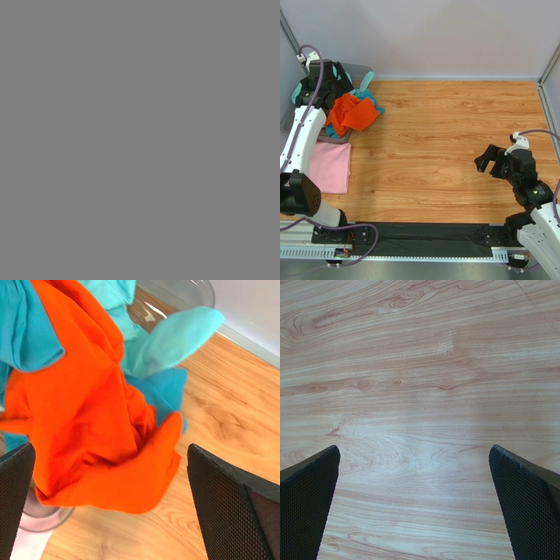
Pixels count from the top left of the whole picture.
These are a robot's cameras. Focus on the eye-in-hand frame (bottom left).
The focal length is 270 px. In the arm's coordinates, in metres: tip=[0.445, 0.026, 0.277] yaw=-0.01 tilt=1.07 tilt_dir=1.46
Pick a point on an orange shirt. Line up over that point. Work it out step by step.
Orange shirt: at (92, 419)
Where the gripper would land: (87, 457)
Gap right in the image ≈ 0.003 m
Gap up in the image ≈ 0.038 m
Image right, in the arm's axes = (cos(yaw), sin(yaw)) = (cos(-0.01), sin(-0.01)) = (1.000, -0.010)
Image up, in the arm's axes = (-sin(yaw), cos(yaw)) = (0.010, 1.000)
Move = gap right × image right + gap up × image up = 0.003 × (1.000, -0.010) + 0.038 × (0.010, 1.000) = (0.003, 0.038) m
New position = tip + move = (0.445, 0.026) + (0.003, 0.038) = (0.448, 0.064) m
Length of the move = √(0.003² + 0.038²) = 0.038 m
Lined up before the move (within 0.02 m)? 0.038 ≥ 0.02, so no
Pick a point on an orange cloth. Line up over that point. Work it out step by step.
Orange cloth: at (110, 450)
Where the gripper would land: (87, 457)
Gap right in the image ≈ 0.023 m
Gap up in the image ≈ 0.007 m
Image right, in the arm's axes = (cos(yaw), sin(yaw)) = (cos(-0.01), sin(-0.01)) = (1.000, -0.010)
Image up, in the arm's axes = (-sin(yaw), cos(yaw)) = (0.010, 1.000)
Move = gap right × image right + gap up × image up = 0.023 × (1.000, -0.010) + 0.007 × (0.010, 1.000) = (0.023, 0.007) m
New position = tip + move = (0.445, 0.026) + (0.023, 0.007) = (0.468, 0.033) m
Length of the move = √(0.023² + 0.007²) = 0.024 m
Lined up before the move (within 0.02 m)? 0.024 ≥ 0.02, so no
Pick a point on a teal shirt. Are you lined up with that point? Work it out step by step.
Teal shirt: at (0, 322)
Where the gripper would land: (87, 457)
Gap right in the image ≈ -0.090 m
Gap up in the image ≈ 0.125 m
Image right, in the arm's axes = (cos(yaw), sin(yaw)) = (cos(-0.01), sin(-0.01)) = (1.000, -0.010)
Image up, in the arm's axes = (-sin(yaw), cos(yaw)) = (0.010, 1.000)
Move = gap right × image right + gap up × image up = -0.090 × (1.000, -0.010) + 0.125 × (0.010, 1.000) = (-0.089, 0.126) m
New position = tip + move = (0.445, 0.026) + (-0.089, 0.126) = (0.356, 0.152) m
Length of the move = √((-0.089)² + 0.126²) = 0.154 m
Lined up (within 0.02 m)? 0.154 ≥ 0.02, so no
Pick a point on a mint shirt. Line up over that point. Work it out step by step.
Mint shirt: at (171, 337)
Where the gripper would land: (87, 457)
Gap right in the image ≈ 0.116 m
Gap up in the image ≈ 0.168 m
Image right, in the arm's axes = (cos(yaw), sin(yaw)) = (cos(-0.01), sin(-0.01)) = (1.000, -0.010)
Image up, in the arm's axes = (-sin(yaw), cos(yaw)) = (0.010, 1.000)
Move = gap right × image right + gap up × image up = 0.116 × (1.000, -0.010) + 0.168 × (0.010, 1.000) = (0.118, 0.167) m
New position = tip + move = (0.445, 0.026) + (0.118, 0.167) = (0.563, 0.193) m
Length of the move = √(0.118² + 0.167²) = 0.204 m
Lined up before the move (within 0.02 m)? 0.204 ≥ 0.02, so no
